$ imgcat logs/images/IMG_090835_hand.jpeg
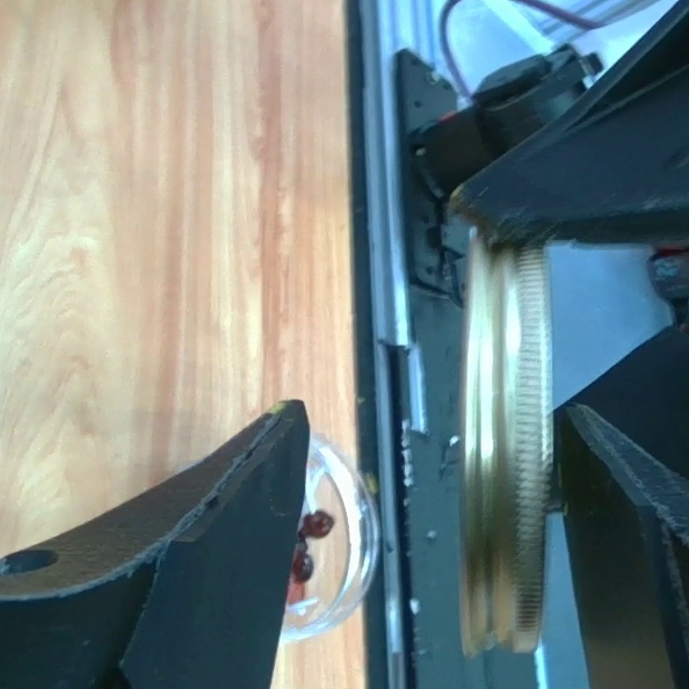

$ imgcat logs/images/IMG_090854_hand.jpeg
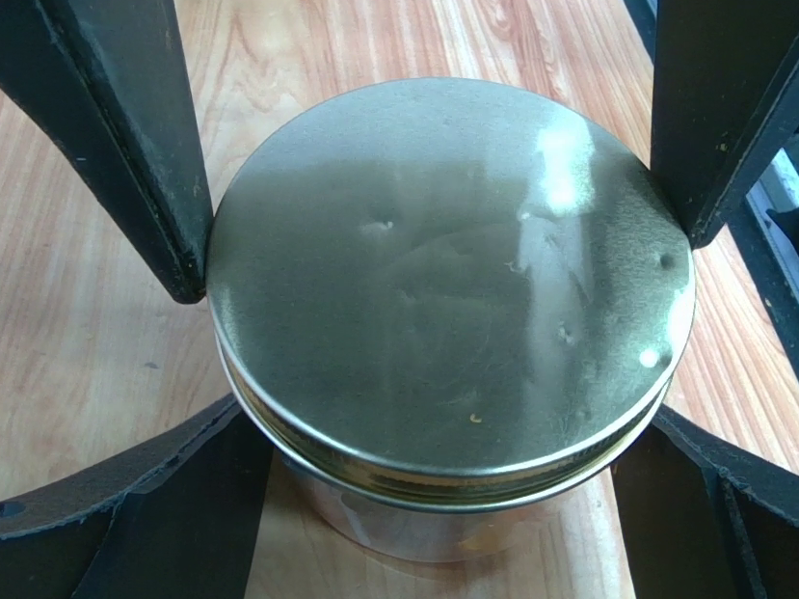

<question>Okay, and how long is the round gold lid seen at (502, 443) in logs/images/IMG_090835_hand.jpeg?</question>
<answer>It measures roughly 6.4 centimetres.</answer>
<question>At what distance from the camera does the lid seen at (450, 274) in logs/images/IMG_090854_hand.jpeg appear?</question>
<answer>It's 10.0 centimetres away.</answer>
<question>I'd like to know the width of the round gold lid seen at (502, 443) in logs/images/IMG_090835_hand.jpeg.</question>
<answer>It measures about 1.3 centimetres.</answer>
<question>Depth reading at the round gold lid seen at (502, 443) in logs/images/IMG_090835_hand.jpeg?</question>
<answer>The depth is 11.0 centimetres.</answer>
